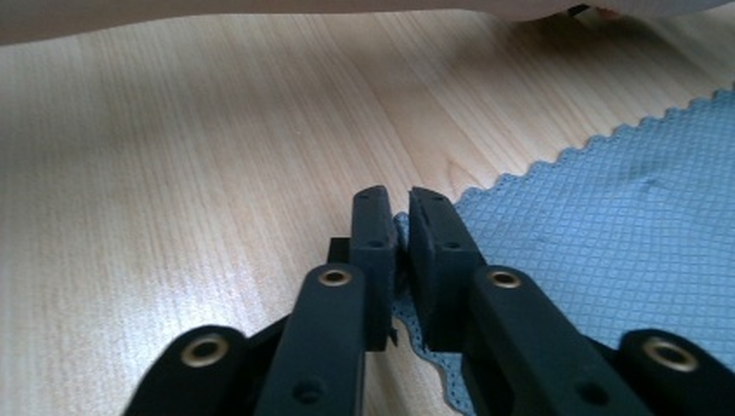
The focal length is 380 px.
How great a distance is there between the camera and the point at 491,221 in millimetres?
103

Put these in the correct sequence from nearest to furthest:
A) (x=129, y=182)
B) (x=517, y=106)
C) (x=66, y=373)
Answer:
(x=66, y=373) < (x=129, y=182) < (x=517, y=106)

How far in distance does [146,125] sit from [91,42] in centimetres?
5.1

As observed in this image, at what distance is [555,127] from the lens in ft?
0.461

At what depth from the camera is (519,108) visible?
14.4 centimetres

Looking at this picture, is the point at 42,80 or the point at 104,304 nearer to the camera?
the point at 104,304

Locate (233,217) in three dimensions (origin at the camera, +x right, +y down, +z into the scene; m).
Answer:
(-0.041, 0.003, 0.115)

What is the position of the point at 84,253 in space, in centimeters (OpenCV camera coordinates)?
(-8.1, 1.3, 10.7)

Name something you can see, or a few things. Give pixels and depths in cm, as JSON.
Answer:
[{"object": "cloth", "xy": [607, 215], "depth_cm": 12.3}]

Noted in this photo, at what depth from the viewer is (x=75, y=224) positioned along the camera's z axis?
0.111 m

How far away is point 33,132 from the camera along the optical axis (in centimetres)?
12.5

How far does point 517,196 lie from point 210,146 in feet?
0.341

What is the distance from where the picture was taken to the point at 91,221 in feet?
0.365

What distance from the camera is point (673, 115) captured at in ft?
0.483

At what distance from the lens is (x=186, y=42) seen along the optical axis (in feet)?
0.491

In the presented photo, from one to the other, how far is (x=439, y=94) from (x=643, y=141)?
3.06 inches

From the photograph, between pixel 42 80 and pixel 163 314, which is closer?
pixel 163 314

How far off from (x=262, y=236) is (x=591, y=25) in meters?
0.174
